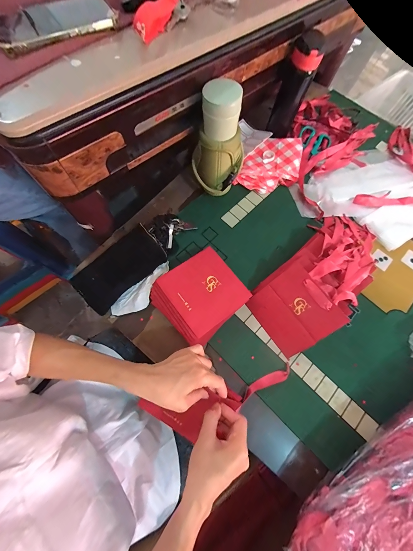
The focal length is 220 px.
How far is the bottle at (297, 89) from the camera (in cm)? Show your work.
Opposite edges: (317, 30), (272, 136)
Real size ≈ 28.6 cm
Size in pixels = √((317 − 272)² + (136 − 30)²) = 115 px
Depth = focal length × real size ÷ size in pixels = 220 × 28.6 ÷ 115 = 54.7 cm
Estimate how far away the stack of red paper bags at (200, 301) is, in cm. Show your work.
Opposite edges: (169, 321), (228, 266)
Real size ≈ 16.9 cm
Size in pixels = √((228 − 169)² + (321 − 266)²) = 81 px
Depth = focal length × real size ÷ size in pixels = 220 × 16.9 ÷ 81 = 45.9 cm
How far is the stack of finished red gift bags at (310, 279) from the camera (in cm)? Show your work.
Opposite edges: (270, 338), (373, 235)
Real size ≈ 30.5 cm
Size in pixels = √((373 − 270)² + (338 − 235)²) = 146 px
Depth = focal length × real size ÷ size in pixels = 220 × 30.5 ÷ 146 = 46.0 cm
